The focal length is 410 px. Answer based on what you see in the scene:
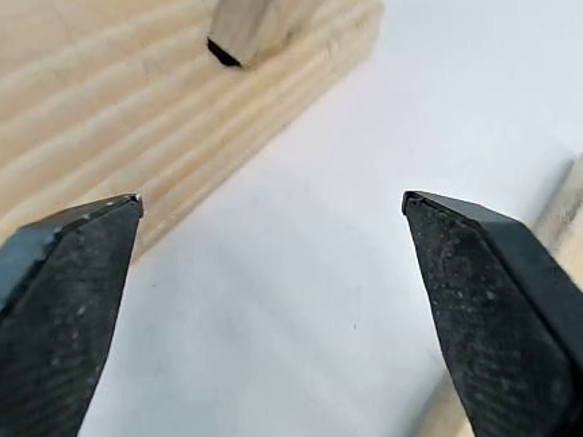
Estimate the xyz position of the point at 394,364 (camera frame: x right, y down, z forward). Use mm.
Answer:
(31, 45, 132)

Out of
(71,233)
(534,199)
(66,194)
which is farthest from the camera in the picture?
(534,199)

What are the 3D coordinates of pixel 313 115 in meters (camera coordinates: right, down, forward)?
(0.008, -0.041, 0.160)

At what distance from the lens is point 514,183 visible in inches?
6.45

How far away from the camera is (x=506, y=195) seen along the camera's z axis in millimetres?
161

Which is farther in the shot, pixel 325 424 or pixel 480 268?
pixel 325 424

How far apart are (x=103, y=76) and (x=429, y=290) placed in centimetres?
12.0

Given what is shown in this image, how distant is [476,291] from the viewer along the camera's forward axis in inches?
2.87

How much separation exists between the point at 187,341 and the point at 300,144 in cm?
8.0

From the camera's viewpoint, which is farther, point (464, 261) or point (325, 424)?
point (325, 424)

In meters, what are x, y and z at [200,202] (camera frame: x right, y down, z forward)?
(-0.032, -0.006, 0.143)

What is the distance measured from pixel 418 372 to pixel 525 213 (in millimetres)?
75

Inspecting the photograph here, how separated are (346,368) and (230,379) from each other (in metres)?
0.035

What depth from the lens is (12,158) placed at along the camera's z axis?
0.387 feet

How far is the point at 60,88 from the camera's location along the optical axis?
0.129m

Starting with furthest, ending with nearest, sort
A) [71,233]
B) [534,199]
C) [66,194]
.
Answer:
1. [534,199]
2. [66,194]
3. [71,233]

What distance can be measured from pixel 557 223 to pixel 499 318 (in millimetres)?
100

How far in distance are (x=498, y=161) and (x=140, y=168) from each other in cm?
13.5

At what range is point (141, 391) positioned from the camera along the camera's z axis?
4.63 inches

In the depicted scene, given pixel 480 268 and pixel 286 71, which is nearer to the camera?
pixel 480 268

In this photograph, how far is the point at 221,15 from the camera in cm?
13.2

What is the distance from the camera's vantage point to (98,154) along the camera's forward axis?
0.407ft

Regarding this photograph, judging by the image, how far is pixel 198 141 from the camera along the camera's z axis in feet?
0.438
